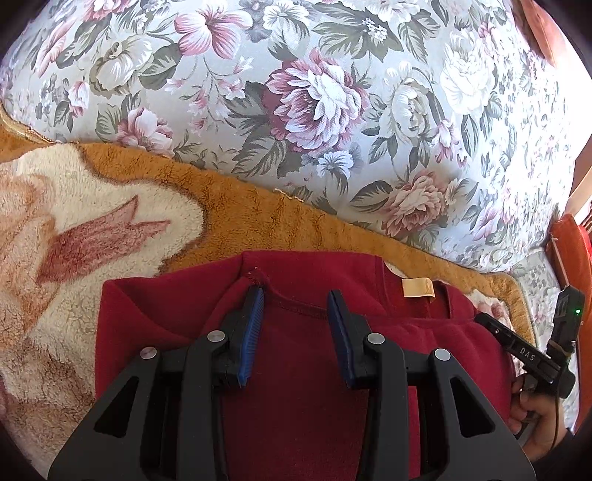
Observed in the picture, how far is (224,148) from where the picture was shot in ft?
0.558

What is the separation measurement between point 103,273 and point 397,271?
0.784ft

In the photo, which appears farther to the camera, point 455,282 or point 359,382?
point 455,282

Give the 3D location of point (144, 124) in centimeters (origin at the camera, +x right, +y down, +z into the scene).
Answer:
(-12.5, -9.9, 14.3)

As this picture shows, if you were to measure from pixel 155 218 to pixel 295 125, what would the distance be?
4.88 inches

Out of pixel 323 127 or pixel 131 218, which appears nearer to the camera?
pixel 131 218

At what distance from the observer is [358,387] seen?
0.064 meters

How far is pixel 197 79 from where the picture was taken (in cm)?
13.1

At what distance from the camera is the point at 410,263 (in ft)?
0.763

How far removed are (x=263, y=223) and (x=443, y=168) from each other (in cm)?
20.0

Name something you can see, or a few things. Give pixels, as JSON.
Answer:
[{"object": "orange cushion", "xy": [572, 252]}, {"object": "dark red fleece garment", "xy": [296, 352]}]

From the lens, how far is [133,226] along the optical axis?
0.381 feet

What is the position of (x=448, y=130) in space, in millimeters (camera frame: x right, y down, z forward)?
(167, -120, 183)

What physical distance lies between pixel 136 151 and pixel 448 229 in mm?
357

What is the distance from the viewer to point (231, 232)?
0.501ft

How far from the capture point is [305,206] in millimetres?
197

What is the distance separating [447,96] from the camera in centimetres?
16.6

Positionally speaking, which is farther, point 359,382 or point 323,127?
point 323,127
